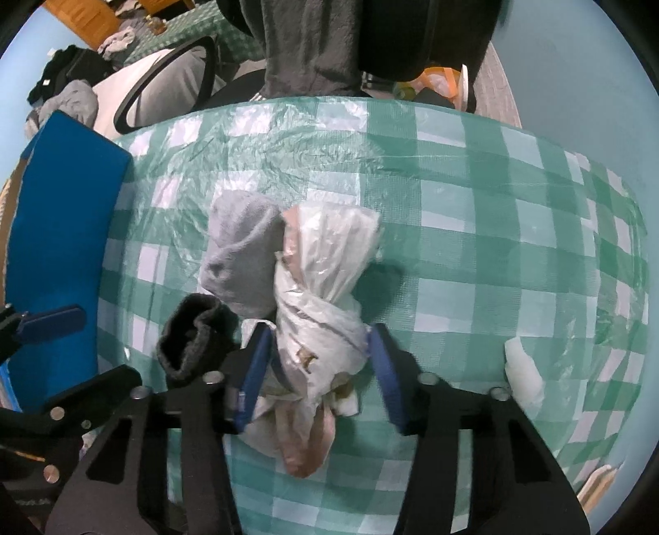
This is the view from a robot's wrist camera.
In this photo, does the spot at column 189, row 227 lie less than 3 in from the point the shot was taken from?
No

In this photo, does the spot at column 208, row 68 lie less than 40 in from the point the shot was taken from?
Yes

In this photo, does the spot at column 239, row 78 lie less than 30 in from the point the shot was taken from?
Yes

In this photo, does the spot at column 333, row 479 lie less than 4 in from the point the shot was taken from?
No

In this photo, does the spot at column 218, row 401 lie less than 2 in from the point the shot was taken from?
No

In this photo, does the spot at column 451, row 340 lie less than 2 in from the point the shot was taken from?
No

